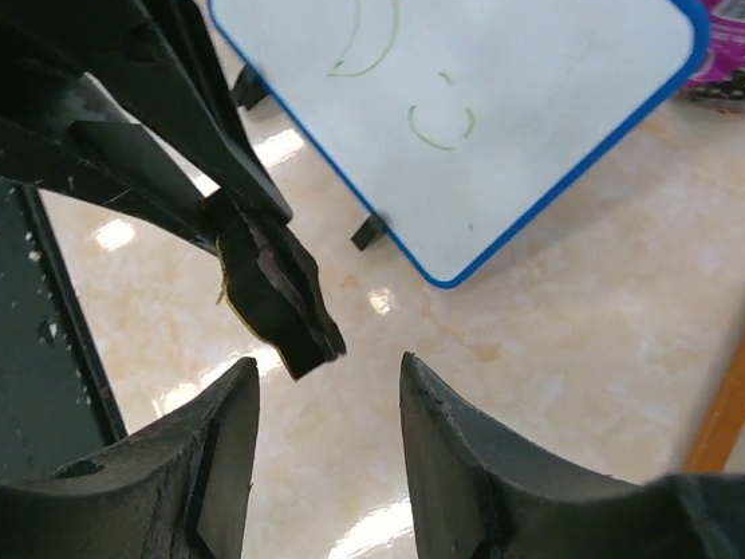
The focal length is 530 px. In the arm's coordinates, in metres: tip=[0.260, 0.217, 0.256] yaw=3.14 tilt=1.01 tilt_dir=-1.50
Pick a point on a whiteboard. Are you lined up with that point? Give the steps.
Whiteboard: at (458, 94)
Where the gripper would land, going straight down: (331, 367)
Error right in the picture ≈ 0.055 m
Error up in the picture ≈ 0.154 m
Picture right, in the arm's axes = (cos(yaw), sin(yaw)) = (cos(3.14), sin(3.14)) = (-1.000, 0.002)
Picture up, in the arm's axes = (-sin(yaw), cos(yaw)) = (-0.002, -1.000)
Move = error right * picture right + error up * picture up = 0.055 * (-1.000, 0.002) + 0.154 * (-0.002, -1.000) = (-0.055, -0.154) m
Goal = tip + move = (0.260, 0.217) + (-0.055, -0.154) = (0.205, 0.063) m
Distance to move = sqrt((-0.055)^2 + (-0.154)^2) = 0.164 m
Lined up (within 0.02 m)? 0.164 >= 0.02, so no
